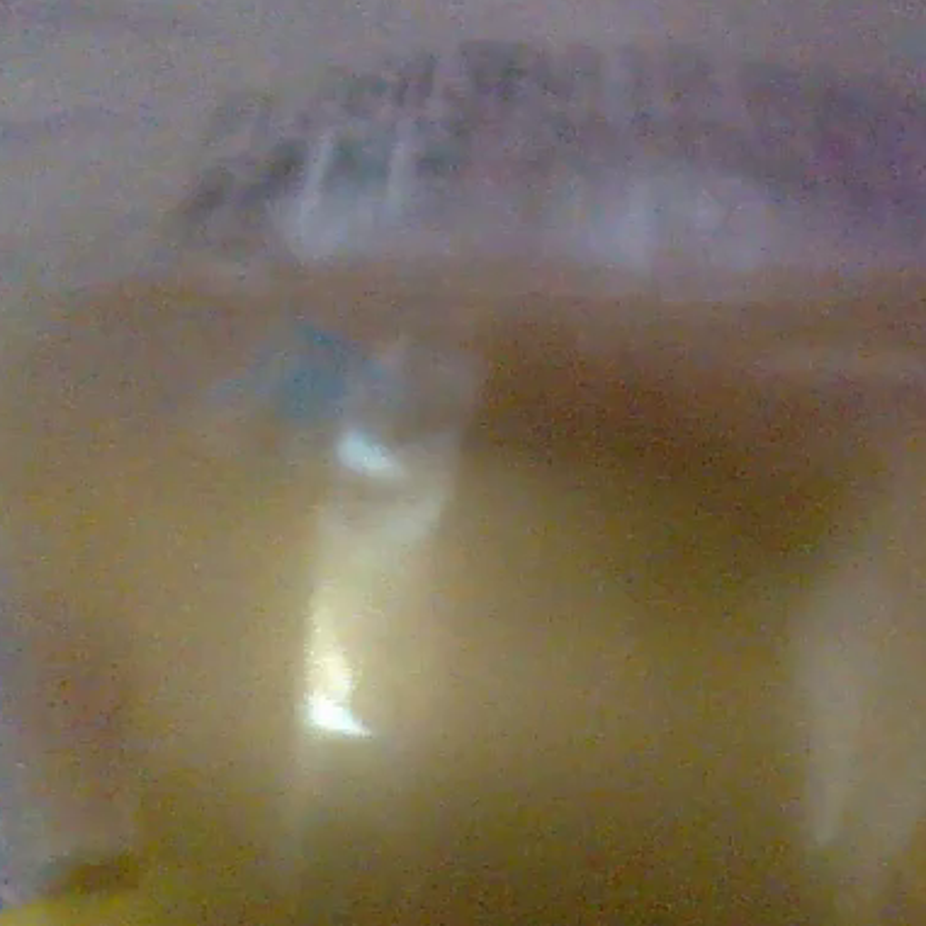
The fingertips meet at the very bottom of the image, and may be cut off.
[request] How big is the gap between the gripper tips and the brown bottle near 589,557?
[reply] 5.1 cm.
